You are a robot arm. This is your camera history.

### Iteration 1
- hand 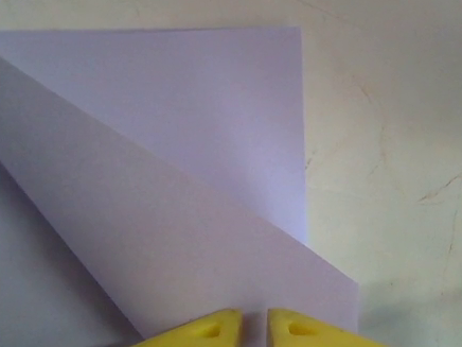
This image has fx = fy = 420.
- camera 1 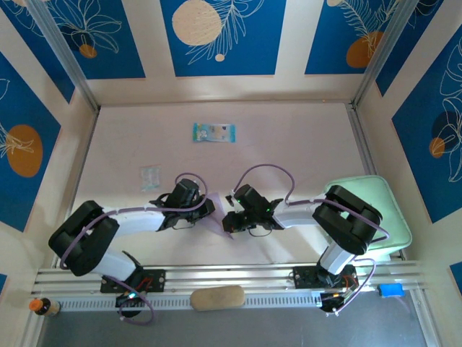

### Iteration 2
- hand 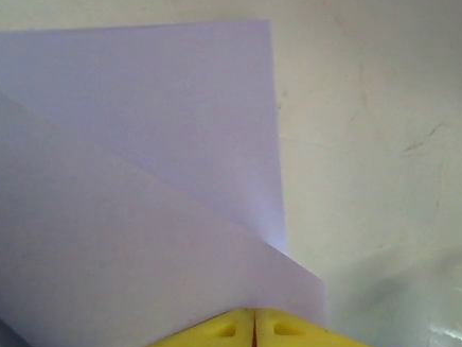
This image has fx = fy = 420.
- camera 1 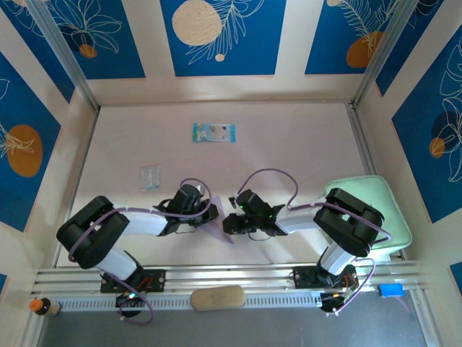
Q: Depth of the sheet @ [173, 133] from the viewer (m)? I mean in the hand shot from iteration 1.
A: The depth is 0.095 m.
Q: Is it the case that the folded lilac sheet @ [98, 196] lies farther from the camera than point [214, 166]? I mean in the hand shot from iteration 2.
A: no
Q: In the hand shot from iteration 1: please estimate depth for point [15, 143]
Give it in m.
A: It's 0.070 m away.
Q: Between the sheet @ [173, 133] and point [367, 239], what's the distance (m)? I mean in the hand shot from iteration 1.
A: I get 0.090 m.
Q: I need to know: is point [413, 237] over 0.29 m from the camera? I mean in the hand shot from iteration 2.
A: no
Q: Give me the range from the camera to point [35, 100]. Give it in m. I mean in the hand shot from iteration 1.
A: The camera is 0.071 m from point [35, 100].
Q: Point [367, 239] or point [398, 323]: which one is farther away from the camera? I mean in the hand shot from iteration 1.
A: The farther one is point [398, 323].
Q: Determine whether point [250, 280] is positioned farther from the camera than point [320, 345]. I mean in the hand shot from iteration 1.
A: yes
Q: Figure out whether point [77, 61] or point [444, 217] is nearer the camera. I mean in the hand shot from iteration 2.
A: Point [77, 61] sits closer.
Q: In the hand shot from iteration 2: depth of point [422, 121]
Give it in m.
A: I'd say 0.159 m.
